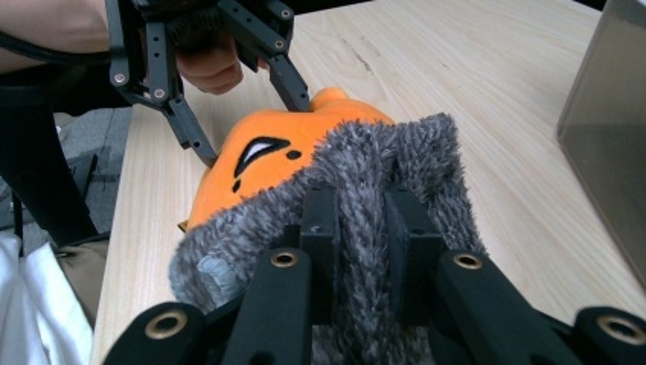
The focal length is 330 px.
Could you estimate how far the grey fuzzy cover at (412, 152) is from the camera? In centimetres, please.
approx. 9.2 centimetres
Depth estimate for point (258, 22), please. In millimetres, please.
approx. 193 millimetres
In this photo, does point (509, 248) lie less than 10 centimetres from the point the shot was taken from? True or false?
false
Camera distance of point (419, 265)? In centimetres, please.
approx. 7.1 centimetres
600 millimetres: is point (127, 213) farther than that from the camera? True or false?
false
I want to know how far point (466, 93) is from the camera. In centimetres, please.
approx. 33.2 centimetres
